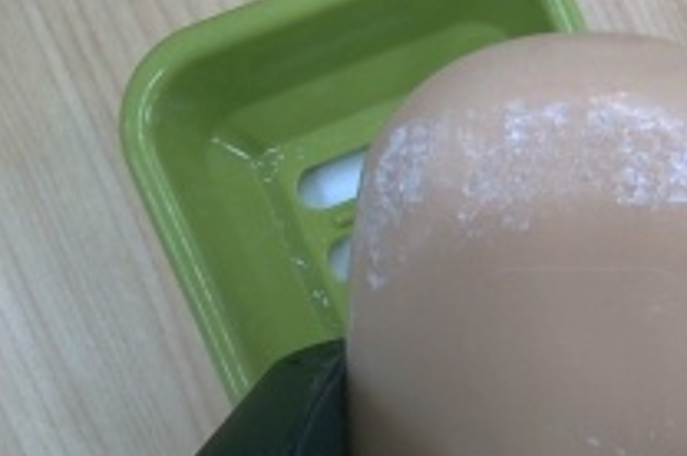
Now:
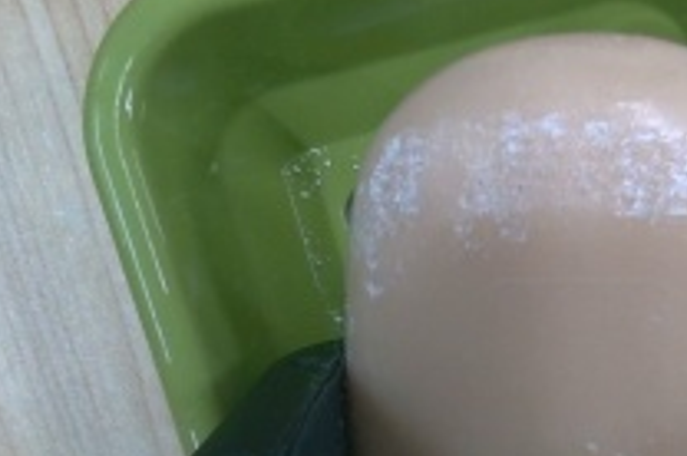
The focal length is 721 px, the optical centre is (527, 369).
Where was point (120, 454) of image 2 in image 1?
[157, 385]
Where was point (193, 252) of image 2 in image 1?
[199, 212]
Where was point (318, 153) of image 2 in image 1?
[274, 151]
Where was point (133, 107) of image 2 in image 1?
[152, 122]
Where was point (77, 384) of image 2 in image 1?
[121, 338]
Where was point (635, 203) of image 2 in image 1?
moved
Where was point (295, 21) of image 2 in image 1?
[249, 59]
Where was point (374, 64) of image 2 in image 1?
[305, 84]
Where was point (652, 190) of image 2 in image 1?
moved
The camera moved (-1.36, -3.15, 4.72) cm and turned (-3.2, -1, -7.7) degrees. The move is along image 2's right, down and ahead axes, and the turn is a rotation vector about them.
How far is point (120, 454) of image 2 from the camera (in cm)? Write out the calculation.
Match in image 1: (157, 385)
Lens distortion: small
Corrected for the turn = (157, 385) rotated by (3.2, 1, 7.7) degrees = (176, 296)
Parallax in y = 296 - 454 = -158 px
Pixels from centre = 296 - 369 = -73 px
Depth = (focal length * move down - pixels from centre * move ahead) / parallax = (721 * (-3.15) - (-73) * 4.72) / (-158) = (-2271.15 - (-344.56)) / (-158) = -1926.59 / (-158) = 12.2 cm
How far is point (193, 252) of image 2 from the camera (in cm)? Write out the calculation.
Match in image 1: (199, 212)
Lens distortion: small
Corrected for the turn = (199, 212) rotated by (3.2, 1, 7.7) degrees = (236, 128)
Parallax in y = 128 - 252 = -124 px
Pixels from centre = 128 - 369 = -241 px
Depth = (focal length * move down - pixels from centre * move ahead) / parallax = (721 * (-3.15) - (-241) * 4.72) / (-124) = (-2271.15 - (-1137.52)) / (-124) = -1133.63 / (-124) = 9.1 cm
